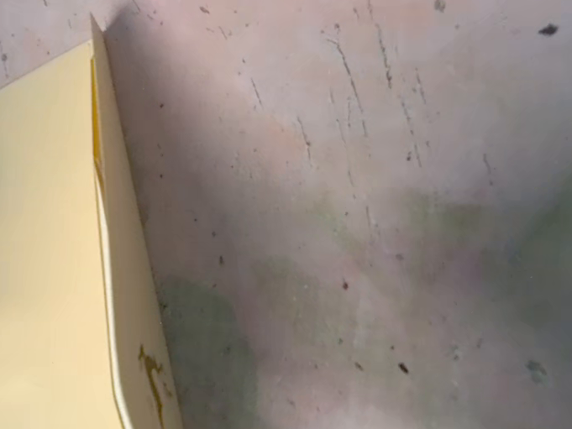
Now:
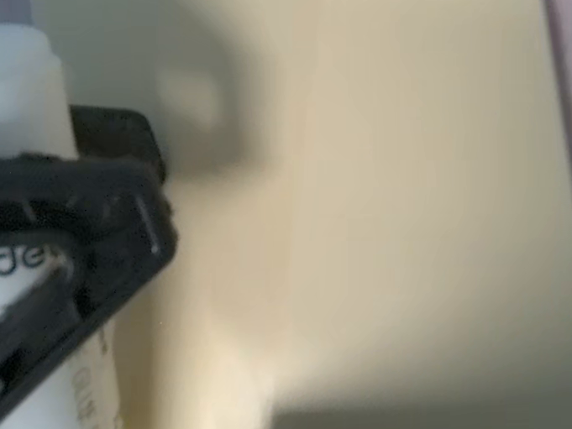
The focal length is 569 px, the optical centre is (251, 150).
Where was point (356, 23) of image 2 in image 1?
[79, 145]
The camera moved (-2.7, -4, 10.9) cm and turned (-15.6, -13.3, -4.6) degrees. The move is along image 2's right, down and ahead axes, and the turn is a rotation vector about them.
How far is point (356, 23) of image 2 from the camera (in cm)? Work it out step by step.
Same point in image 1: (79, 145)
Lens distortion: small, but non-square pixels can throw off triangulation
Depth ~ 8.5 cm
